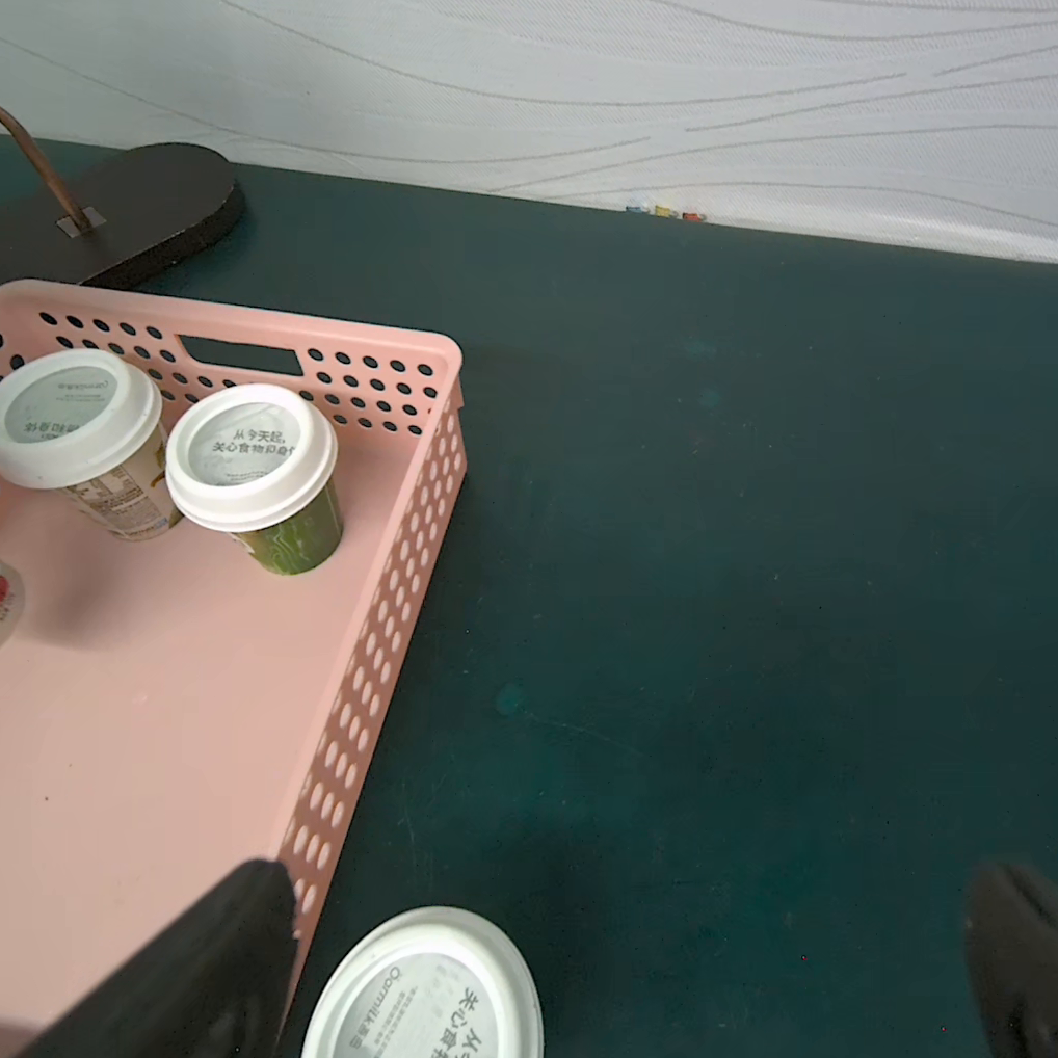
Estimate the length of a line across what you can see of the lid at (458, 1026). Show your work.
Real size ≈ 7.0 cm
Edge pixels: (309, 1026), (541, 1026)
Apparent size = 541 - 309 = 232 px
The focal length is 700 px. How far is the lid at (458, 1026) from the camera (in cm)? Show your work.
Distance = focal length · real size / apparent size = 700 · 7.0 / 232 = 21.1 cm
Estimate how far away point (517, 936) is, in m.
0.292
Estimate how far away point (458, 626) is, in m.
0.368
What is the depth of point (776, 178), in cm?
54.5
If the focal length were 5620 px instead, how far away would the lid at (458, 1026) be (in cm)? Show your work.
Distance = focal length · real size / apparent size = 5620 · 7.0 / 232 = 169.6 cm
